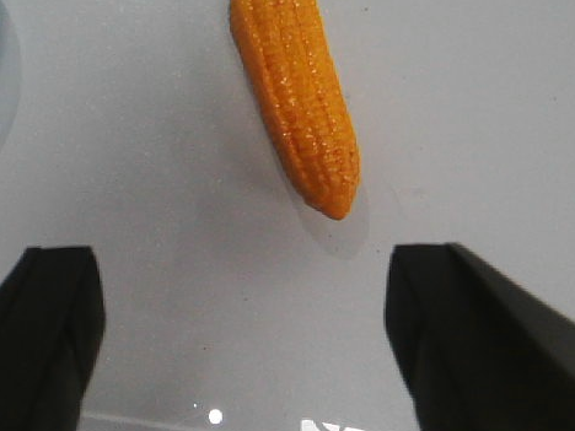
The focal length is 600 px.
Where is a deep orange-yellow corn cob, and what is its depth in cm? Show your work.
Location: (295, 84)
Edges: (255, 101), (338, 78)
Apparent size = √((338 − 255)² + (101 − 78)²) = 86 px
True size ≈ 4.2 cm
Distance from the camera = focal length × true size / apparent size = 600 × 4.2 / 86 = 29.3 cm
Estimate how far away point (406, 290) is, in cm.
10.0
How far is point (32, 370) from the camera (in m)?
0.078
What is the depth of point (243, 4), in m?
0.301
